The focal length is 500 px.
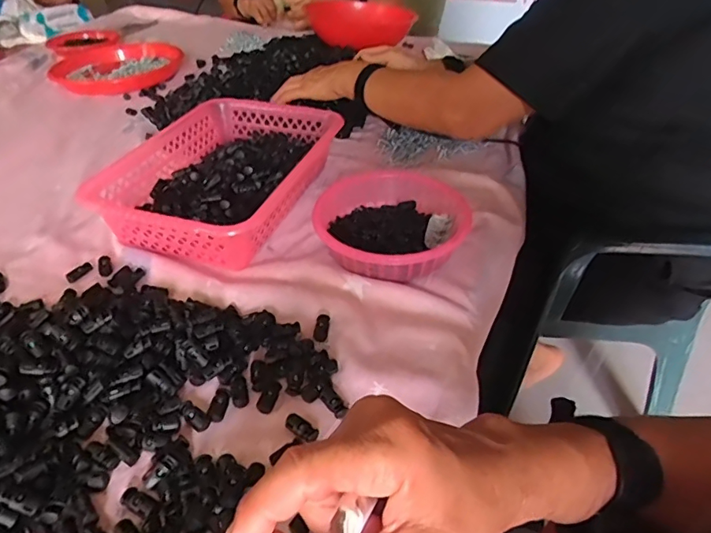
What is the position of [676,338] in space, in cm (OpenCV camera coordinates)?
(48.5, 10.9, 76.1)

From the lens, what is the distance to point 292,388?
0.427 meters

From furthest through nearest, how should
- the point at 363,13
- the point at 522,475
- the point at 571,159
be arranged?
the point at 363,13 → the point at 571,159 → the point at 522,475

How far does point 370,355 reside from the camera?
0.455 metres

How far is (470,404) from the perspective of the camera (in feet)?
1.414

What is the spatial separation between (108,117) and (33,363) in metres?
0.547

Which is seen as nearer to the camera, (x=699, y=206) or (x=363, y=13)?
(x=699, y=206)

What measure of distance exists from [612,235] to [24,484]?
0.690 metres

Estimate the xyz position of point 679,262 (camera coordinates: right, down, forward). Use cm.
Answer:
(39.8, -0.4, 61.7)

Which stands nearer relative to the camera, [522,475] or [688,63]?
[522,475]

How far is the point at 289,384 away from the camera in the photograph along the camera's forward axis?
42.8 centimetres

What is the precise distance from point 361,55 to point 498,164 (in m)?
0.316

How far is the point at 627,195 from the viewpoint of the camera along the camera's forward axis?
642 mm

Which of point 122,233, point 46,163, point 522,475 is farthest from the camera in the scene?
point 46,163

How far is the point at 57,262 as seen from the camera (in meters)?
0.555

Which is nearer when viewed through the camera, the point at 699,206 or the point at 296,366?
the point at 296,366

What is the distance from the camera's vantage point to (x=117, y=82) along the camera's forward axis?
915 millimetres

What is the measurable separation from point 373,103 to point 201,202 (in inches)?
11.43

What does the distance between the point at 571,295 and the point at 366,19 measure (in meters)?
0.744

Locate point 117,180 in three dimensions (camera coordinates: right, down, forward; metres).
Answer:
(-0.275, -0.100, 0.583)

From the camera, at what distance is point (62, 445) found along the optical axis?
369mm

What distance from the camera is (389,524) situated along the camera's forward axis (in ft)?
0.709

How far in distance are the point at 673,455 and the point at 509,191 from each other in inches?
16.56
